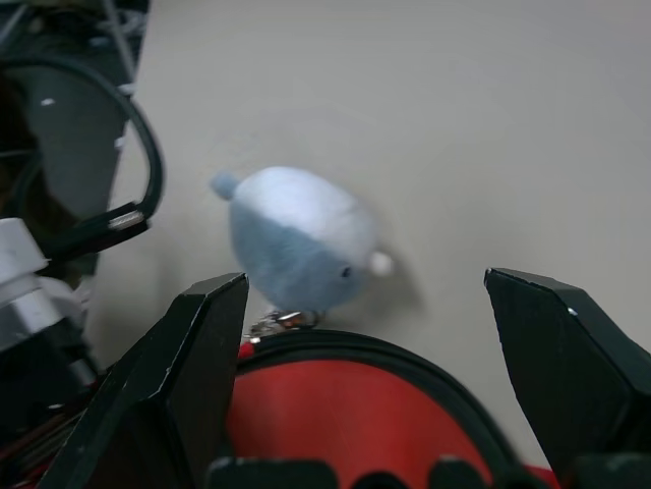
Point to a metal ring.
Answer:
(276, 323)

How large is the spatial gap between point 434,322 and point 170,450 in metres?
0.18

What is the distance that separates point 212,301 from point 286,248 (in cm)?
10.9

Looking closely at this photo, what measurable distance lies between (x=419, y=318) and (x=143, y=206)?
0.15 metres

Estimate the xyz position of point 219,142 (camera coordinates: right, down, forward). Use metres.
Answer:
(-0.084, -0.083, 0.330)

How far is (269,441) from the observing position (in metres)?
0.18

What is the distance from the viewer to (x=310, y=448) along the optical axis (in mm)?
175

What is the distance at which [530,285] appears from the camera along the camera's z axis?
0.270ft

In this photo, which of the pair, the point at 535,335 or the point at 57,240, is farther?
the point at 57,240

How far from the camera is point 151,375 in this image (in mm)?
61

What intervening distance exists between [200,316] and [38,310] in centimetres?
6.0

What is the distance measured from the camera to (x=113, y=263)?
25.3 centimetres

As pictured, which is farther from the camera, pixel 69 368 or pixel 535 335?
pixel 69 368

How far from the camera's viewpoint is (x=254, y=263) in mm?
199

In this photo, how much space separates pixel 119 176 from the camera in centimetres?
30.7

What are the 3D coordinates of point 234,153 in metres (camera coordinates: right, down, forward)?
(-0.069, -0.071, 0.318)

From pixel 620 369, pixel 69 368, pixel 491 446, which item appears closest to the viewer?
pixel 620 369

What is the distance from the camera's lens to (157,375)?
6.1 centimetres
